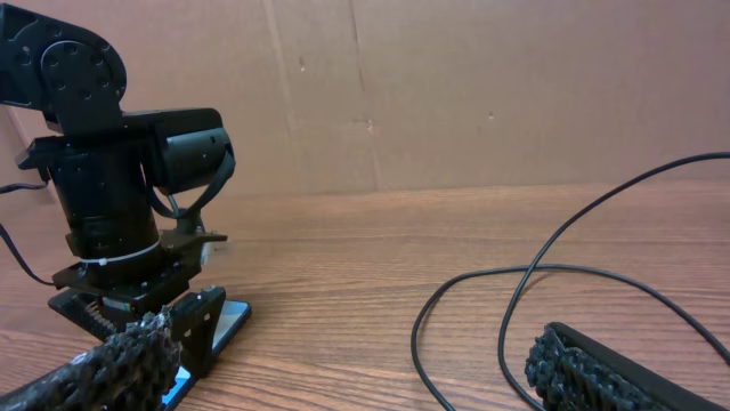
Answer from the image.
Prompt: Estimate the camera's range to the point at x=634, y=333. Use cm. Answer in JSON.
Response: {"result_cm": 30.0}

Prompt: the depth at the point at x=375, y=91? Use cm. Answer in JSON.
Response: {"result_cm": 58.5}

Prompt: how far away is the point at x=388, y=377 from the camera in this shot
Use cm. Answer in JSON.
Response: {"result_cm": 30.3}

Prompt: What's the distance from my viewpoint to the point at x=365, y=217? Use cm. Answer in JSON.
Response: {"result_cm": 57.0}

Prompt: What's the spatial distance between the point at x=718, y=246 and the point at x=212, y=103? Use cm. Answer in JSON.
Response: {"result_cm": 74.0}

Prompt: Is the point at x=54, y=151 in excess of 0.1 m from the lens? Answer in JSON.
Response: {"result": true}

